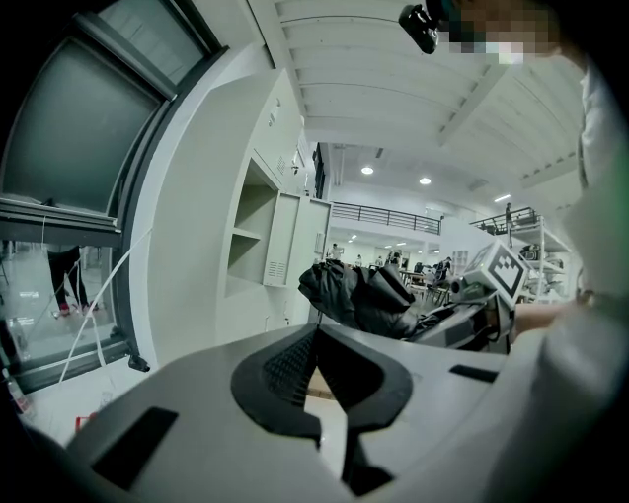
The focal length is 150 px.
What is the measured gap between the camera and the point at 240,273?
2.136 ft

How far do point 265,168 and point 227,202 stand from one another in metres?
0.211

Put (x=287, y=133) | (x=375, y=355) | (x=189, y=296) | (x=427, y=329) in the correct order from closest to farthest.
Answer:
(x=375, y=355) → (x=427, y=329) → (x=189, y=296) → (x=287, y=133)

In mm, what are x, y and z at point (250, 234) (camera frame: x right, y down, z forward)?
(-247, -67, 546)

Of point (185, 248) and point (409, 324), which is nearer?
point (409, 324)

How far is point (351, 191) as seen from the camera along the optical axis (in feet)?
11.774

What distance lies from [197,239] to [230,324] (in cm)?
27.3

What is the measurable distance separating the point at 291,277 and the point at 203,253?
0.372 m

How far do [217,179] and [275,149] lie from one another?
279 mm

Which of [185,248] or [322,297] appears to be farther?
[185,248]

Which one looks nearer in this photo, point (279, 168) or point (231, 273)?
point (279, 168)

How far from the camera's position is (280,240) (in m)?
0.636

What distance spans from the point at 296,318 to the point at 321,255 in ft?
2.840

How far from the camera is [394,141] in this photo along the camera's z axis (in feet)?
5.068

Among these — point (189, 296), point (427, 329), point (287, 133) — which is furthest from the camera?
point (287, 133)

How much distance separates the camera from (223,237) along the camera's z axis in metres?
0.343

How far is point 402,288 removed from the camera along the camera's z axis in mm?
172

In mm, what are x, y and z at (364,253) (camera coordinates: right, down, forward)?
(1249, 62, 3582)

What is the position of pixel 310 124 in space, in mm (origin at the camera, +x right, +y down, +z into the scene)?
(-56, -1748, 1682)

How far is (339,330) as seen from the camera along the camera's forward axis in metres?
0.099

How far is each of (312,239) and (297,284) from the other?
214 mm

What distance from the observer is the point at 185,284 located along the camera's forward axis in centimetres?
33.1

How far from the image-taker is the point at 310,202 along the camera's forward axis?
0.657 metres
